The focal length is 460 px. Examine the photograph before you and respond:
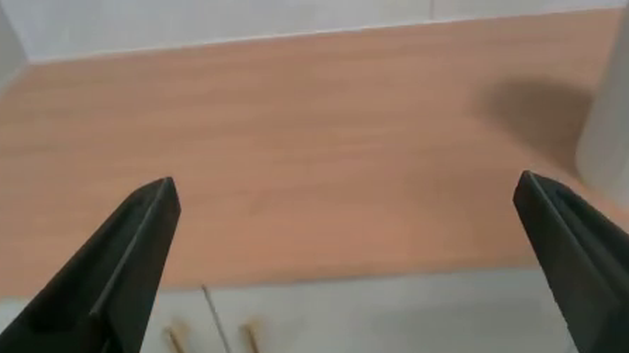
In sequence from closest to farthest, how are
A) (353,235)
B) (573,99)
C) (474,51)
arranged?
(353,235) < (573,99) < (474,51)

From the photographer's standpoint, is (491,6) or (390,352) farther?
(491,6)

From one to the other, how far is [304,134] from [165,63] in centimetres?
37.2

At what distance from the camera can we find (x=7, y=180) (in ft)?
1.866

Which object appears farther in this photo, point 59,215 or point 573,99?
point 573,99

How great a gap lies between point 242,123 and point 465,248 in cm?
34.6

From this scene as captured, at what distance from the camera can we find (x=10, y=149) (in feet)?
2.062

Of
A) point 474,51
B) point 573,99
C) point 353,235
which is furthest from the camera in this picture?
point 474,51

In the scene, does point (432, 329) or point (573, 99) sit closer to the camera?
point (432, 329)

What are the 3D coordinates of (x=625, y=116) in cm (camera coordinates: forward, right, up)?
(40.8, 27.6, 5.4)

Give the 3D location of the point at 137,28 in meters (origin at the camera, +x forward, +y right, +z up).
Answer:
(0.876, -0.333, 0.276)

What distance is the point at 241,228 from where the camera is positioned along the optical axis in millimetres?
457

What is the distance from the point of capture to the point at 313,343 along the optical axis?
49.3cm

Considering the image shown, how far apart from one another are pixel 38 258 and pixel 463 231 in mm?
419

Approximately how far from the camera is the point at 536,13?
87.1 centimetres

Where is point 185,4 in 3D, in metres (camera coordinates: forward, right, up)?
(0.851, -0.235, 0.310)

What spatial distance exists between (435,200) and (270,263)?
0.179 meters

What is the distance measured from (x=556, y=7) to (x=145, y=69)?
29.73 inches

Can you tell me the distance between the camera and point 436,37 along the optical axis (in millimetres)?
820

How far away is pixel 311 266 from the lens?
40.9cm

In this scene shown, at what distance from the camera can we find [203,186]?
51.9 centimetres

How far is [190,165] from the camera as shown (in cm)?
55.6

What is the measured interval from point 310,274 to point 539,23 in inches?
27.22
